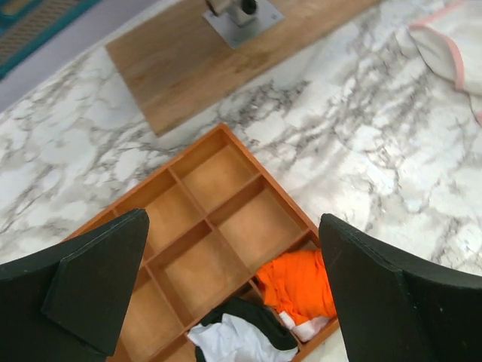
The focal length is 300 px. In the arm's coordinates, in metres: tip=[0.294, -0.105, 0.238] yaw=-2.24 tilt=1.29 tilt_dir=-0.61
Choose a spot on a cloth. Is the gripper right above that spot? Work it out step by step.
Cloth: pixel (294, 280)
Spot straight below the gripper: (265, 267)
Gap right in the picture ≈ 0.028 m
Gap up in the picture ≈ -0.012 m
Picture right, in the arm's axes = (cos(yaw), sin(yaw)) = (cos(-2.24), sin(-2.24)) = (-0.620, -0.784)
Picture up, in the arm's axes = (-sin(yaw), cos(yaw)) = (0.784, -0.620)
Move = gap right × picture right + gap up × picture up = 0.028 × (-0.620, -0.784) + (-0.012) × (0.784, -0.620) = (-0.027, -0.015) m
Target = tip + move = (0.294, -0.105) + (-0.027, -0.015) = (0.267, -0.120) m
Distance to move = √((-0.027)² + (-0.015)²) = 0.031 m
Lined up (within 0.02 m)? 0.031 ≥ 0.02, so no
